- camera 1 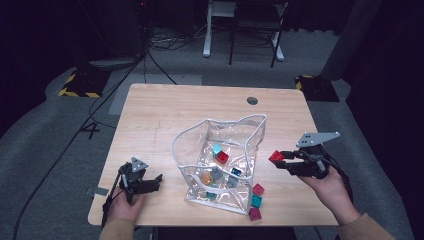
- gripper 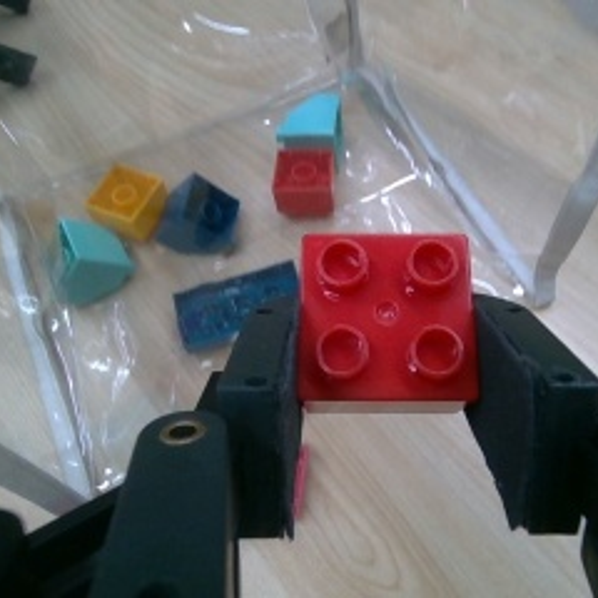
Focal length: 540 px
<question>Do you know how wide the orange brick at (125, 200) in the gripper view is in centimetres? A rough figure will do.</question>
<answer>~4 centimetres</answer>
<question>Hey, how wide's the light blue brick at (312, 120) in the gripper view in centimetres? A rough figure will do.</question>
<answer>~3 centimetres</answer>
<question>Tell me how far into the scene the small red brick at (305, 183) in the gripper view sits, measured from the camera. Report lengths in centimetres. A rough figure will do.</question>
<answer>~29 centimetres</answer>
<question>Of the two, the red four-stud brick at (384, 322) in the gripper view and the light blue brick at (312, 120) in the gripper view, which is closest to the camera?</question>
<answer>The red four-stud brick</answer>
